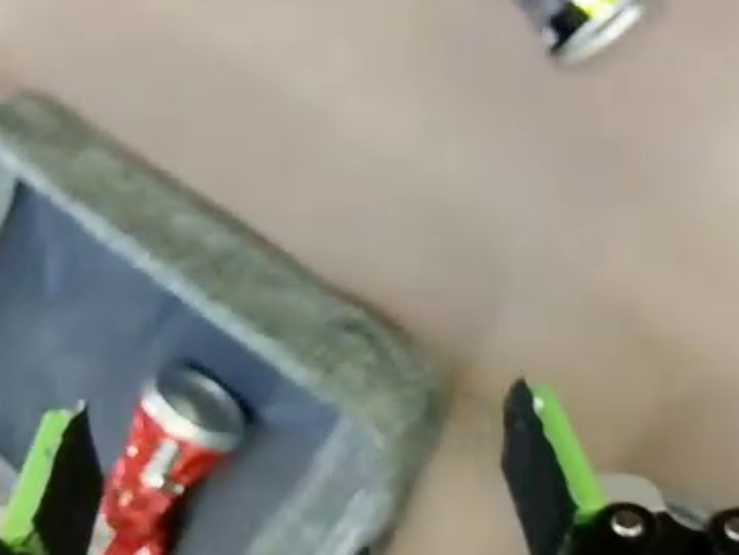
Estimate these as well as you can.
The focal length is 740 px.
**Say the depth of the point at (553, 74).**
0.29 m

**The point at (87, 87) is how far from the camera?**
0.35 m

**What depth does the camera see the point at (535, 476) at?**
0.12 m

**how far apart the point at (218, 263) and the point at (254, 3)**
0.12 m

